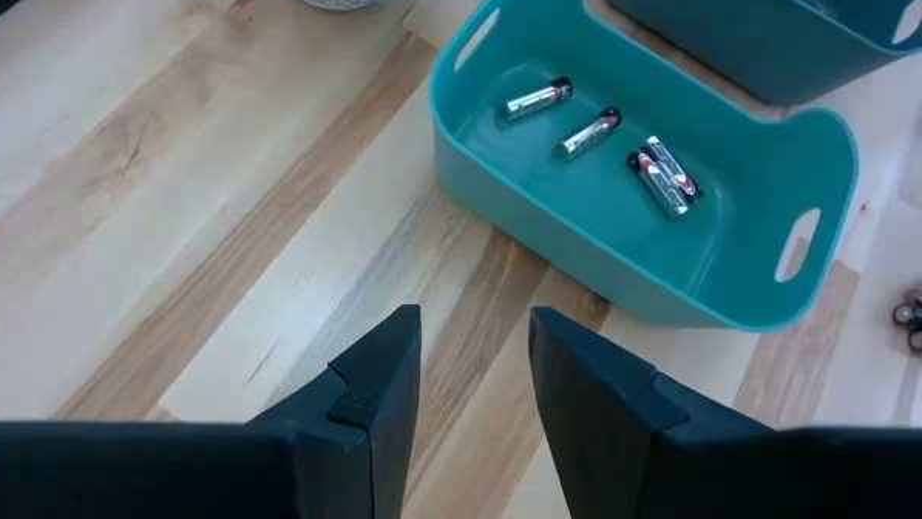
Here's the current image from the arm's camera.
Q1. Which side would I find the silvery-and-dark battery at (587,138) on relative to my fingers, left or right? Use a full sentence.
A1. From the hand's current position, the silvery-and-dark battery at (587,138) is to the right.

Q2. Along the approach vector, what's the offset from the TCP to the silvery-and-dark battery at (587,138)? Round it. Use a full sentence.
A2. The silvery-and-dark battery at (587,138) lies ahead of the gripper tips, along the gripper axis, by 0.22 meters.

